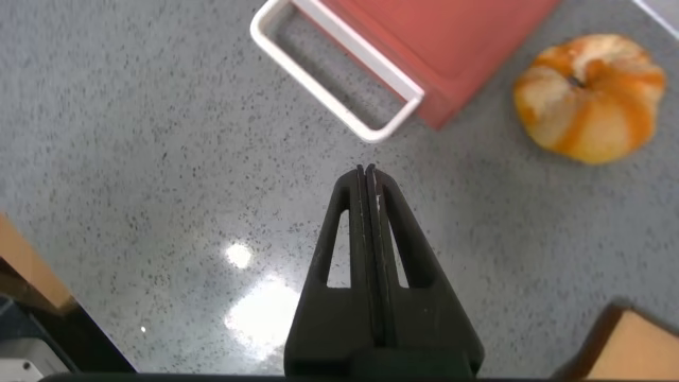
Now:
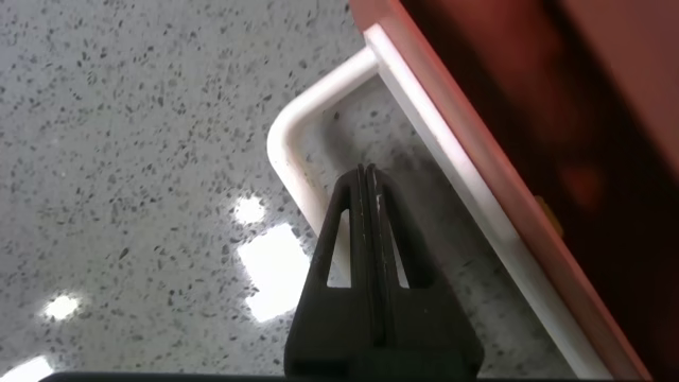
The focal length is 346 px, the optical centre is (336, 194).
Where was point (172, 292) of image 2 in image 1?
[194, 168]
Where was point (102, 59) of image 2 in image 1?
[137, 62]
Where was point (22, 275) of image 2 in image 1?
[107, 187]
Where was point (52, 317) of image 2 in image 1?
[127, 206]
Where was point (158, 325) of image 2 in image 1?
[190, 189]
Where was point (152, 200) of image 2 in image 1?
[175, 123]
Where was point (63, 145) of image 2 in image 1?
[121, 110]
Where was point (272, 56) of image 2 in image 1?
[223, 39]
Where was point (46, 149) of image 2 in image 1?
[112, 114]
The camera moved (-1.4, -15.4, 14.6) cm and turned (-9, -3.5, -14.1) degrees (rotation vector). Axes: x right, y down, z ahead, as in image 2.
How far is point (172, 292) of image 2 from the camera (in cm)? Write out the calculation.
In image 1: (194, 168)
Lens distortion: small
With the camera's turn undone = (194, 168) rotated by (9, 3.5, 14.1) degrees = (231, 82)
Parallax in y = 82 − 292 = -210 px
Pixels from centre = 82 − 194 = -112 px
Depth = (focal length × move down − pixels from centre × move ahead) / parallax = (346 × (-15.4) − (-112) × 14.6) / (-210) = (-5328.4 − (-1635.2)) / (-210) = -3693.2 / (-210) = 17.6 cm
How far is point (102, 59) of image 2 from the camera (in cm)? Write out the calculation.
In image 1: (137, 62)
Lens distortion: small
With the camera's turn undone = (137, 62) rotated by (9, 3.5, 14.1) degrees = (195, -45)
Parallax in y = -45 − 59 = -104 px
Pixels from centre = -45 − 194 = -239 px
Depth = (focal length × move down − pixels from centre × move ahead) / parallax = (346 × (-15.4) − (-239) × 14.6) / (-104) = (-5328.4 − (-3489.4)) / (-104) = -1839 / (-104) = 17.7 cm
